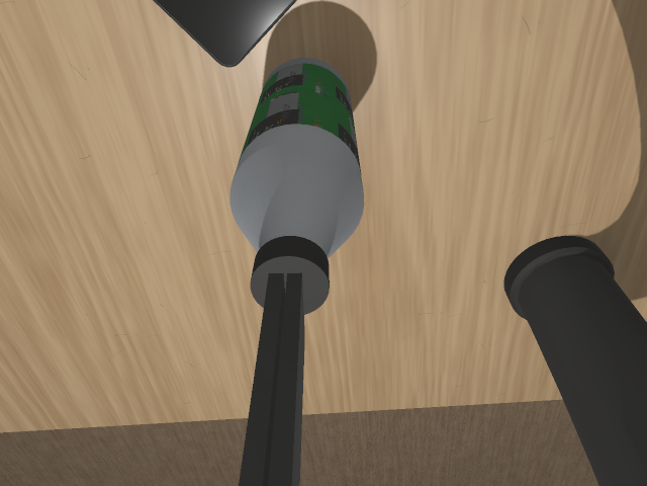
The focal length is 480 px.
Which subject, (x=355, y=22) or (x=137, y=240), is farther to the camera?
(x=137, y=240)

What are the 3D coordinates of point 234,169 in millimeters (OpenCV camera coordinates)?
(-71, -58, 377)

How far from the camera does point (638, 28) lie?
0.32 meters

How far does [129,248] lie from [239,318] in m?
0.12

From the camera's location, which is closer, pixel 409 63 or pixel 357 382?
pixel 409 63

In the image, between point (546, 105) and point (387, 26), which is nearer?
point (387, 26)

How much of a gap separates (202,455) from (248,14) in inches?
83.91

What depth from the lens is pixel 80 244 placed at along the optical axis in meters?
0.42

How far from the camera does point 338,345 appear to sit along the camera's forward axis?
493 mm

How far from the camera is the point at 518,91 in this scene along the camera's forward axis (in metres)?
0.34

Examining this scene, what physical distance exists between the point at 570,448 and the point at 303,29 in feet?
7.49

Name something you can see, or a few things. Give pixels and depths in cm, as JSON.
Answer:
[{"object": "bottle", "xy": [298, 177], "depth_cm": 20.2}]

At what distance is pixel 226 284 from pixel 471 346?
0.26 metres

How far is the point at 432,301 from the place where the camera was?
458 millimetres

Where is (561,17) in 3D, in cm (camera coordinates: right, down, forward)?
(15.6, -14.8, 31.3)

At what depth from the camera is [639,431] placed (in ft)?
0.88

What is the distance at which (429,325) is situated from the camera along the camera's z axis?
0.48m

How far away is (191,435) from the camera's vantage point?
6.559 ft
